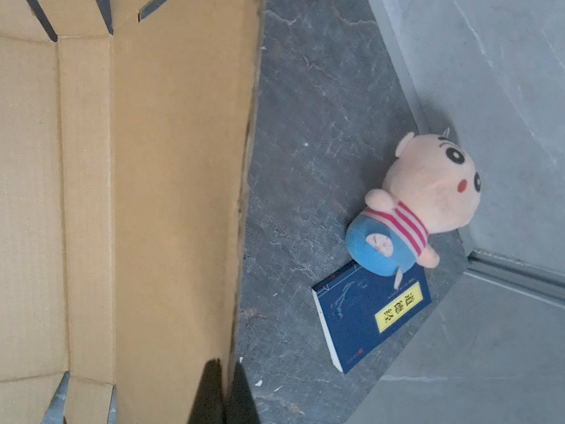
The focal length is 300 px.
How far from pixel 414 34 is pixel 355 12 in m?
0.092

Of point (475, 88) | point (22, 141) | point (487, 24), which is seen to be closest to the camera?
point (22, 141)

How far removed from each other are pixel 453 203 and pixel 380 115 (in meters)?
0.132

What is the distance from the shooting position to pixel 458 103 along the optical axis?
1.437 feet

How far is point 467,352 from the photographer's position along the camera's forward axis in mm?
547

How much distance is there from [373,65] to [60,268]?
1.328 ft

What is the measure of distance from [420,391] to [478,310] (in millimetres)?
165

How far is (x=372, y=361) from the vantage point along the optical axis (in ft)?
1.632

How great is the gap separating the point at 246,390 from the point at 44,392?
27.8 centimetres

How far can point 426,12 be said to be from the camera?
1.256 ft

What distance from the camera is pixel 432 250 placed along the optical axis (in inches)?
15.98

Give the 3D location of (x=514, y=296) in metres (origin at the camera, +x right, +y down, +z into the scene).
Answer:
(0.372, 0.129, 0.573)

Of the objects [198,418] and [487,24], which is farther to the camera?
[487,24]

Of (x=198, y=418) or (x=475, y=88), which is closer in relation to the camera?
(x=198, y=418)

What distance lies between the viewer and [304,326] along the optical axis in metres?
0.409

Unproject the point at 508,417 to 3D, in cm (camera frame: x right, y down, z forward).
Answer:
(29.8, 26.0, 47.3)

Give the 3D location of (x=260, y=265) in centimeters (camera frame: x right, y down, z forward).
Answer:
(-2.9, 5.9, 35.4)

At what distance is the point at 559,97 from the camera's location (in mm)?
367

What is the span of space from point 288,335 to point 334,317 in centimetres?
6.7

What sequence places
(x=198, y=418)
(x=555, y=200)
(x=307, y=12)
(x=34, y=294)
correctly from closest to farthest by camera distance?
1. (x=198, y=418)
2. (x=34, y=294)
3. (x=307, y=12)
4. (x=555, y=200)

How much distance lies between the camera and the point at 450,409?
0.505m

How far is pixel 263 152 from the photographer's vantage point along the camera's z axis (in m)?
0.330

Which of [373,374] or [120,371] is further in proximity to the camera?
[373,374]
